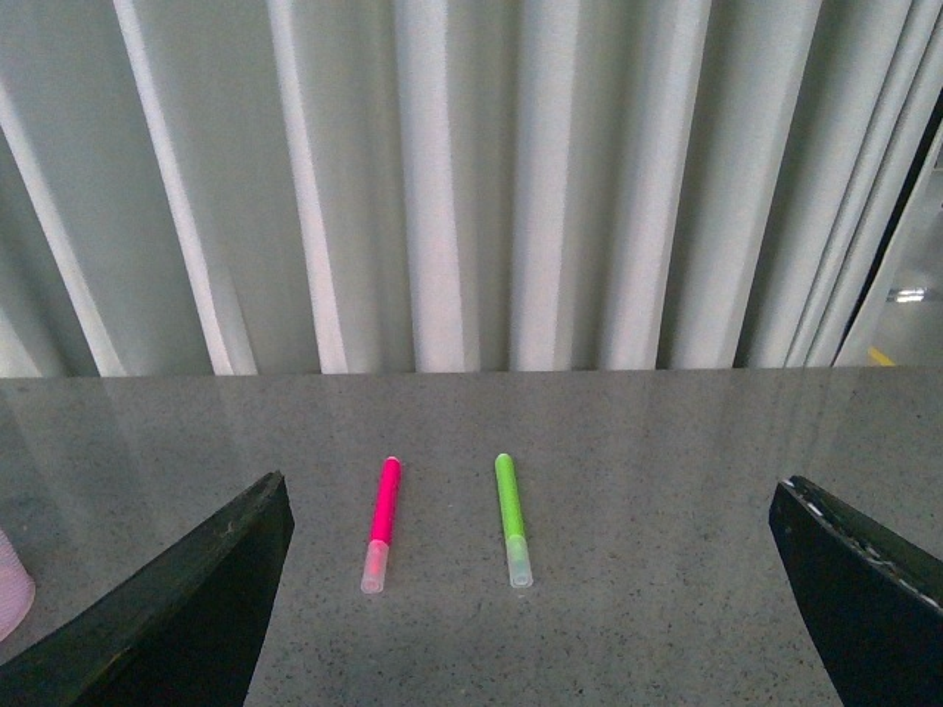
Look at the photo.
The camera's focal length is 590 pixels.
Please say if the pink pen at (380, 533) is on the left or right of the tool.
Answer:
The side of the gripper that the pink pen at (380, 533) is on is the left.
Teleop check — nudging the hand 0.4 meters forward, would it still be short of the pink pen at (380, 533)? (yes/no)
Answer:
No.
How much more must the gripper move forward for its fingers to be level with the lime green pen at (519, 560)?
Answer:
Along the tool axis, the lime green pen at (519, 560) sits beyond the tool tip by 217 millimeters.
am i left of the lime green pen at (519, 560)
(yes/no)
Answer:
Yes.
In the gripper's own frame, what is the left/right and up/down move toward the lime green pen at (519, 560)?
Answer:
The in-plane displacement from the gripper axis to the lime green pen at (519, 560) amounts to 25 millimeters right and 266 millimeters down.
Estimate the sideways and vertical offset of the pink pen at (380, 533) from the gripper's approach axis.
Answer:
The sideways and vertical offset from the gripper's axis to the pink pen at (380, 533) is 77 millimeters left and 264 millimeters down.
